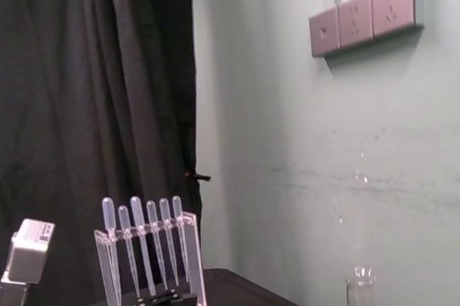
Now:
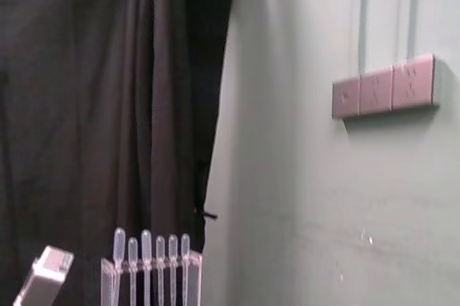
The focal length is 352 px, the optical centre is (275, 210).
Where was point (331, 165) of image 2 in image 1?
[317, 107]
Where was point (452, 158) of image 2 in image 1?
[440, 82]
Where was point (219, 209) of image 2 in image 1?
[211, 167]
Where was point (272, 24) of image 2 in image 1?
out of view
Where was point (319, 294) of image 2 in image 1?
[320, 240]
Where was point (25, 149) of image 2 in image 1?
[1, 131]
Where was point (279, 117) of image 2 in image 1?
[259, 64]
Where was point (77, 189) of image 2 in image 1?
[63, 166]
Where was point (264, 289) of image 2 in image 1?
[266, 242]
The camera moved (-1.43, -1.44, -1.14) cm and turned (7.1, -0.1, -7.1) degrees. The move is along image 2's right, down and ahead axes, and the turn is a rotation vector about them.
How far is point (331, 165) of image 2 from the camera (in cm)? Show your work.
Match in image 1: (317, 107)
Lens distortion: small
With the camera's turn undone = (317, 107) rotated by (-7.1, 0.1, 7.1) degrees = (326, 159)
Shift in y = 159 - 165 = -6 px, too small to triangulate
Depth by eye ≈ 90.6 cm
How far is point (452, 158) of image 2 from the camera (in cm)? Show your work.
Match in image 1: (440, 82)
Lens distortion: small
With the camera's turn undone = (440, 82) rotated by (-7.1, 0.1, 7.1) degrees = (447, 150)
Shift in y = 150 - 158 = -8 px, too small to triangulate
Depth by eye ≈ 65.1 cm
